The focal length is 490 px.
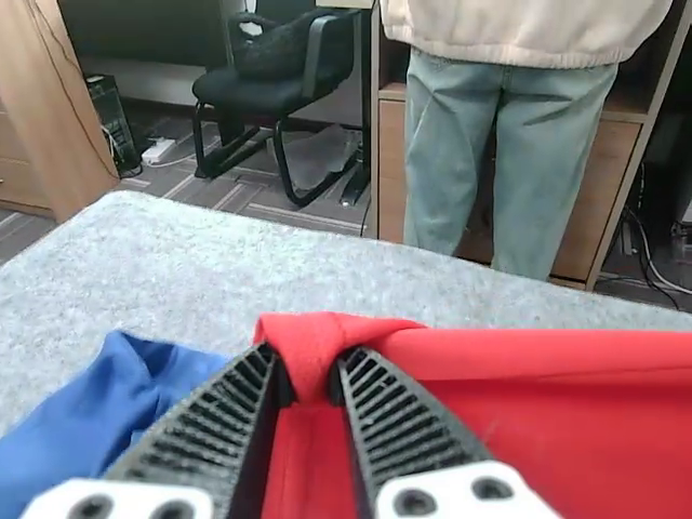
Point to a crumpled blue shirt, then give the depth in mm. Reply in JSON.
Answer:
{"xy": [66, 423], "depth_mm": 269}

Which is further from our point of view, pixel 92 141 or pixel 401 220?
pixel 92 141

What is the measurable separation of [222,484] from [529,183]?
0.852m

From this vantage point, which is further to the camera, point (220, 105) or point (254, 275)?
point (220, 105)

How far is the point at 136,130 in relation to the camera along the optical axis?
7.572 feet

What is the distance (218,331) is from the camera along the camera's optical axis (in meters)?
0.360

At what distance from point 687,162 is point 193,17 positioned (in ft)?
5.557

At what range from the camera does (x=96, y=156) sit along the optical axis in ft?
6.313

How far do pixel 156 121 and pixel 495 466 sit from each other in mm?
2550

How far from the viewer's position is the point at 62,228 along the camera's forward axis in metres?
0.465

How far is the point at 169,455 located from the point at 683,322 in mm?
384

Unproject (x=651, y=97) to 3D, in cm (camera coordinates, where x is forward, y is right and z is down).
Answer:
(86.7, 55.9, -27.7)

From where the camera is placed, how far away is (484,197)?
997mm

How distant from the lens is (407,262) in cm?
41.4

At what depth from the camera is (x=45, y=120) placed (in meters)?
1.701

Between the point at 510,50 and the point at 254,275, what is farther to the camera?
the point at 510,50

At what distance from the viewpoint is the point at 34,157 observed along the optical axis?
5.540 feet

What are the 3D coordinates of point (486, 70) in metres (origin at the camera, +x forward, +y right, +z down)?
(0.751, 0.232, -0.281)

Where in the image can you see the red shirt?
(519, 411)
